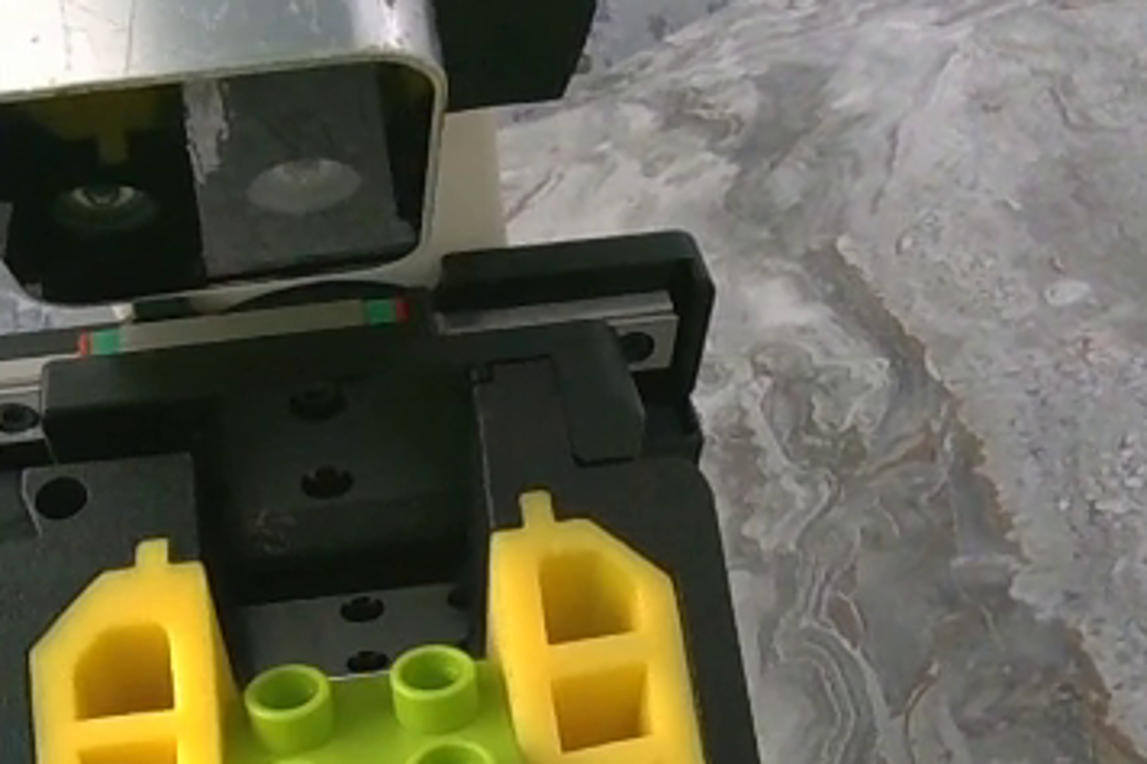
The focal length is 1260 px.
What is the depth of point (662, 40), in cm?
61.7
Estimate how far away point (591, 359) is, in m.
0.152
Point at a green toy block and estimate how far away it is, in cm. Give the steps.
Pixel: (378, 733)
Edge pixels: (237, 727), (514, 735)
Span in the image = sqrt((514 - 237)^2 + (735 - 727)^2) = 277 px
Physical span: about 3.0 cm
Depth = focal length * physical span / span in the image = 1260 * 3.0 / 277 = 13.6 cm
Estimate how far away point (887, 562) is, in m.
0.268
